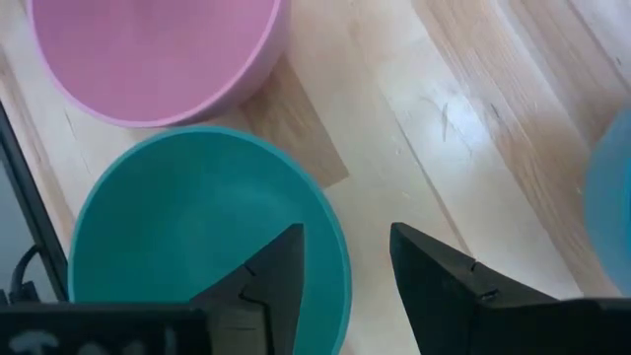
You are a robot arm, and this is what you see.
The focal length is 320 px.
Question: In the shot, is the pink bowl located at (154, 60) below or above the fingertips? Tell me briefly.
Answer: In the shot, the pink bowl located at (154, 60) is above the fingertips.

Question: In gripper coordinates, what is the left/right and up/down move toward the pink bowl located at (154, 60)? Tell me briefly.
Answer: It's 12.4cm left and 5.5cm up.

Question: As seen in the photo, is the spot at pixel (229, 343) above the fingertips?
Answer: No.

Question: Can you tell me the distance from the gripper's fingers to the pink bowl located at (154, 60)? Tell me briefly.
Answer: It measures 19.5cm.

